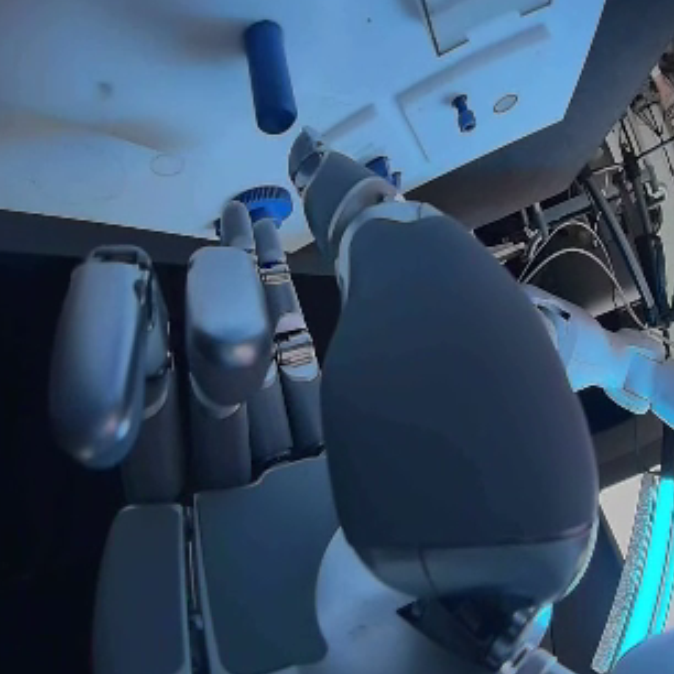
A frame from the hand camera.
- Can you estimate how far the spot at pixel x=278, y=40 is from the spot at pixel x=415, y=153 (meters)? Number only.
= 0.179
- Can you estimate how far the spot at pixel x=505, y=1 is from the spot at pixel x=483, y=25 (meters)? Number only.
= 0.016
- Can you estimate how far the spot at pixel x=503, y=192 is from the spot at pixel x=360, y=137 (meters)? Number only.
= 0.362
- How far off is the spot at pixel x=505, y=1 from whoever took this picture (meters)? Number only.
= 0.087
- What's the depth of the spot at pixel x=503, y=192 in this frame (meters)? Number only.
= 0.432
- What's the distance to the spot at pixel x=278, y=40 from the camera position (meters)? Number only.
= 0.092
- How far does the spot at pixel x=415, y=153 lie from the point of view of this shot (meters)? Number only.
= 0.239
